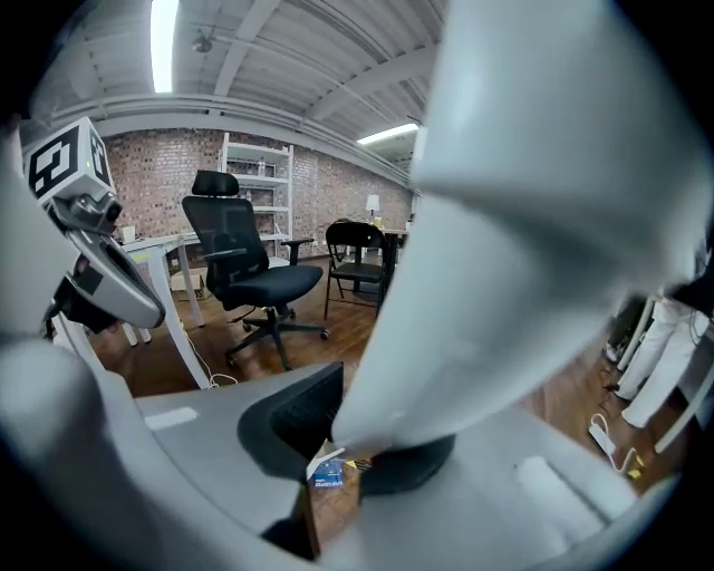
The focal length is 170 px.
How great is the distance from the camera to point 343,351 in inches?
40.81

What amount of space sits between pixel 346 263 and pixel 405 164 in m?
4.689

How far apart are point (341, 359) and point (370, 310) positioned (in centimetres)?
68.5

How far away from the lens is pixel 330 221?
3762 millimetres

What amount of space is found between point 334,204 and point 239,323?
331.7 cm

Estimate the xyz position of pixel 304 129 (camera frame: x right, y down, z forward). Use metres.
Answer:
(-0.890, -2.792, 2.409)

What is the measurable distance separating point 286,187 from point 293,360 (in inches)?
116.44

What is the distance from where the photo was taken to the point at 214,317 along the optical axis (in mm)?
1273

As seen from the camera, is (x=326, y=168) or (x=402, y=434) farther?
(x=326, y=168)

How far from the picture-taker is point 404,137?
2.883m

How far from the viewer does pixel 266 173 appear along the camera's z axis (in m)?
2.424

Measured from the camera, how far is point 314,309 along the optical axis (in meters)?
1.554

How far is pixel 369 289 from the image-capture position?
2.060m

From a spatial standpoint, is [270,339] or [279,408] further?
[270,339]

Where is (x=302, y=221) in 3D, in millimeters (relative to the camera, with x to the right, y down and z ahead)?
(-1004, -1223, 3230)

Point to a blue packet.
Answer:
[327,472]

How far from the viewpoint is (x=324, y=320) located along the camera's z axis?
1.380 metres

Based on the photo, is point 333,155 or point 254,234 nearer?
point 254,234
